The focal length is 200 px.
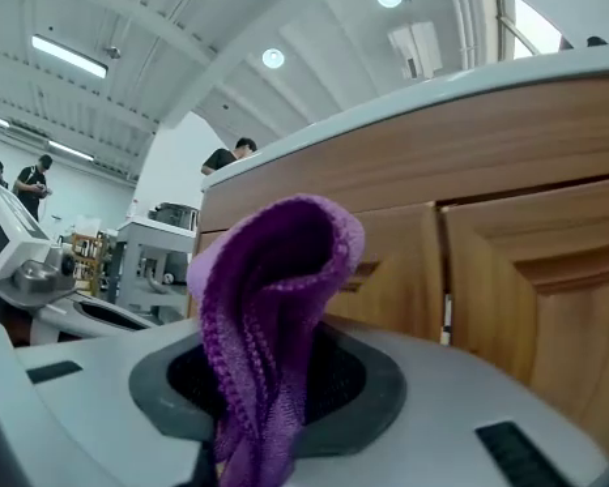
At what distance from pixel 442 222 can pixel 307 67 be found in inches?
200.24

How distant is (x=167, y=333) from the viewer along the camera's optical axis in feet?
0.22

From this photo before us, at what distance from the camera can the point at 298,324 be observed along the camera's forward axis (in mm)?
84

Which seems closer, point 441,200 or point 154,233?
point 441,200

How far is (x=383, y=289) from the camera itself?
4.70 inches

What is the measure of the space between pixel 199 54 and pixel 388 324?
2632mm

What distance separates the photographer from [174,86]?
5.948 feet

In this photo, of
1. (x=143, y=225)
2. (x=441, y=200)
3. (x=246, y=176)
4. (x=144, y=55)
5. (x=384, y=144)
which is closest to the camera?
(x=441, y=200)

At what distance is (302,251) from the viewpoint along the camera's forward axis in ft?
0.27

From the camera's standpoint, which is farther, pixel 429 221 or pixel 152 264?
pixel 152 264

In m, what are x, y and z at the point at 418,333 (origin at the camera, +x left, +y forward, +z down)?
(-0.064, 0.103, 0.051)

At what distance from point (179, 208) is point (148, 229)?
184.3cm

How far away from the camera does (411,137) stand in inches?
4.69

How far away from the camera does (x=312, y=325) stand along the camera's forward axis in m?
0.09

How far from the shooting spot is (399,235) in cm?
11.8

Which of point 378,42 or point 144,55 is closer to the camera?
point 144,55

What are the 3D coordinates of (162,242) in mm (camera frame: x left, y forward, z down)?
(638, 759, 12)

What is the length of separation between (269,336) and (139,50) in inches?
121.56

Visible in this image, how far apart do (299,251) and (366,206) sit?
7.3 centimetres

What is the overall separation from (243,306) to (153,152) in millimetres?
3657

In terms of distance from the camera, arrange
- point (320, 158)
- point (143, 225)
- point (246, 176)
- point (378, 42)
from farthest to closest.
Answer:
point (378, 42), point (143, 225), point (246, 176), point (320, 158)

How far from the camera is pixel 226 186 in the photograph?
23.7cm

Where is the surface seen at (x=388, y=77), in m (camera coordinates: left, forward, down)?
(-2.253, 3.753, -3.921)
